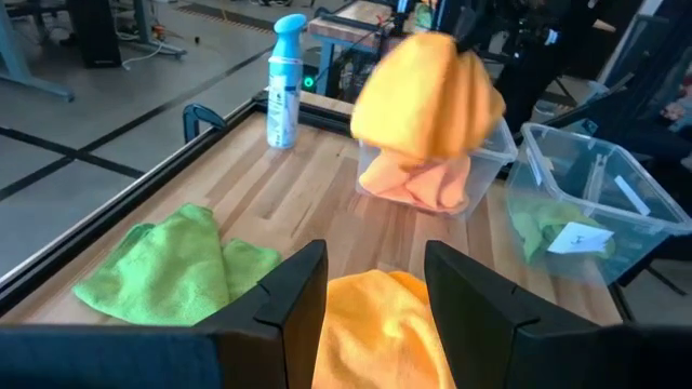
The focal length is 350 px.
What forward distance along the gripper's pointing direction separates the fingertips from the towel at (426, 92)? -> 344 millimetres
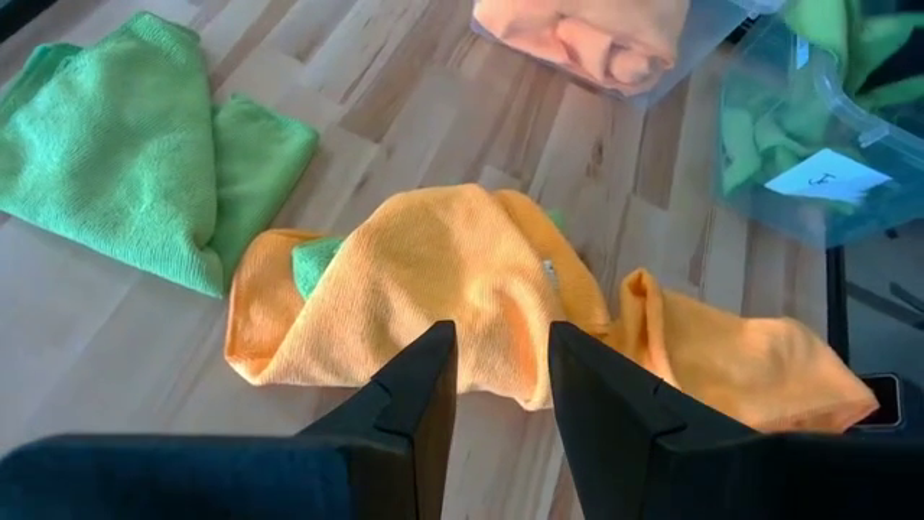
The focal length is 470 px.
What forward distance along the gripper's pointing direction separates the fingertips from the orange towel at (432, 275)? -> 185 millimetres
